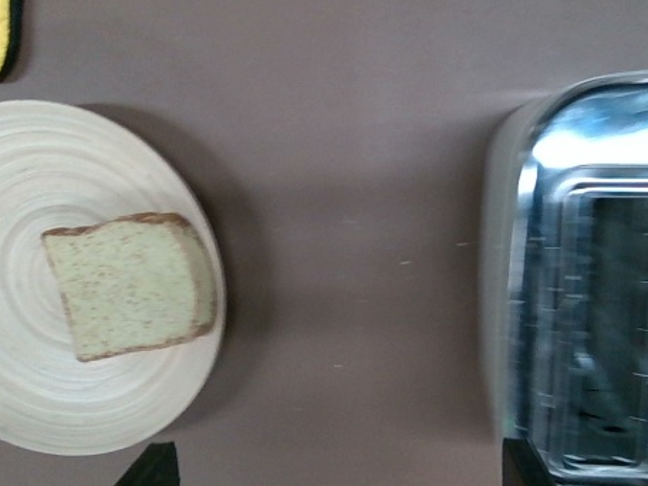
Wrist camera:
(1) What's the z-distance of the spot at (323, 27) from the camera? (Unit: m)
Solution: 0.435 m
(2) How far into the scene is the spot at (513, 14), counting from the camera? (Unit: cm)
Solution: 40.3 cm
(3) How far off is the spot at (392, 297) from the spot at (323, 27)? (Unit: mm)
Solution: 225 mm
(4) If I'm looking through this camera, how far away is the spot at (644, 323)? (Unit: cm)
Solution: 25.9 cm
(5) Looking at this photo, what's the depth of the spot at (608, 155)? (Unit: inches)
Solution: 9.4 in
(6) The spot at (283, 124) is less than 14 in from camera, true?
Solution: No
